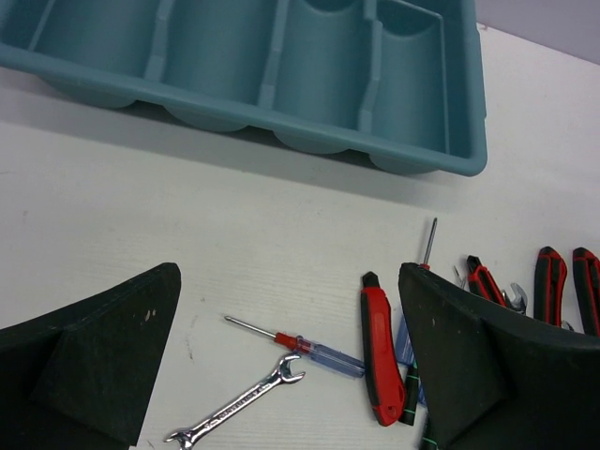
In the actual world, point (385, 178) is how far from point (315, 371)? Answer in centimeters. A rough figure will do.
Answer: Approx. 25 centimeters.
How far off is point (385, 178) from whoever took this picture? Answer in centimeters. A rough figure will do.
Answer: Approx. 48 centimeters.
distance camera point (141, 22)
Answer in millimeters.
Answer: Approx. 423 millimeters.
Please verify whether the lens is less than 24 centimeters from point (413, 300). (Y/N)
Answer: Y.
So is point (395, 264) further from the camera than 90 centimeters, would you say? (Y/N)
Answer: N.
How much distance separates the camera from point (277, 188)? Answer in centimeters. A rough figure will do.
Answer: Approx. 43 centimeters.
